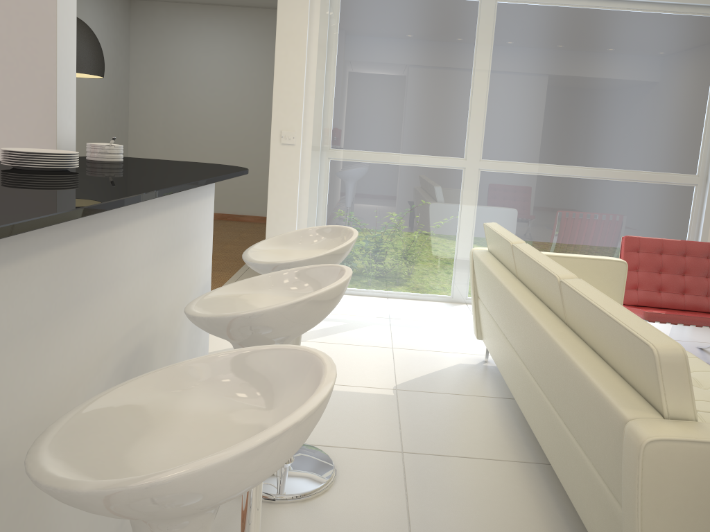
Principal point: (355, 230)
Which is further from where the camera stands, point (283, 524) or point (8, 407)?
point (283, 524)

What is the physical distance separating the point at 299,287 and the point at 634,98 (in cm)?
437

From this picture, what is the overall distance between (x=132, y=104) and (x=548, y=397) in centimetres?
849

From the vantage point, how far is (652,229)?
531 cm

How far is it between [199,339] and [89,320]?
100cm

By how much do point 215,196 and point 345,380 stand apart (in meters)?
6.46

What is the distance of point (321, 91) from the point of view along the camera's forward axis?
5.16 metres

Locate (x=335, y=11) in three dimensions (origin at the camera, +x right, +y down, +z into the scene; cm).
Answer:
(-16, -182, 512)

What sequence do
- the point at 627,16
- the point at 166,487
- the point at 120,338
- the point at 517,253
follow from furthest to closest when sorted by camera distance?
the point at 627,16 → the point at 517,253 → the point at 120,338 → the point at 166,487

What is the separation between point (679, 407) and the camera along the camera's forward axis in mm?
1508

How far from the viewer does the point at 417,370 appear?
374 cm

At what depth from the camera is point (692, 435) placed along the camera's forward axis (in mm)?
1421

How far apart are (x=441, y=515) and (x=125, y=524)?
1.15 m

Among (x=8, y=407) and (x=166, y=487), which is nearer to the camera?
(x=166, y=487)

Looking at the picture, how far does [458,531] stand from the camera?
2.21 meters

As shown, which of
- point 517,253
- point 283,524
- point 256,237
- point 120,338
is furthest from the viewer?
point 256,237

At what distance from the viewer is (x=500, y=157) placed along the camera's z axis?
526 centimetres

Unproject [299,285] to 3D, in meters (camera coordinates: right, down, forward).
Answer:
(-0.16, 0.17, 1.83)

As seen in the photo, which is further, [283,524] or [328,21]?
[328,21]

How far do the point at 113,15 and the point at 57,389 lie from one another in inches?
332

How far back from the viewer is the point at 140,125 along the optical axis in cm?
933

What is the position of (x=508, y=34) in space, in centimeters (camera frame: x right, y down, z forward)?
(128, -163, 512)

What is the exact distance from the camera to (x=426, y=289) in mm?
5442
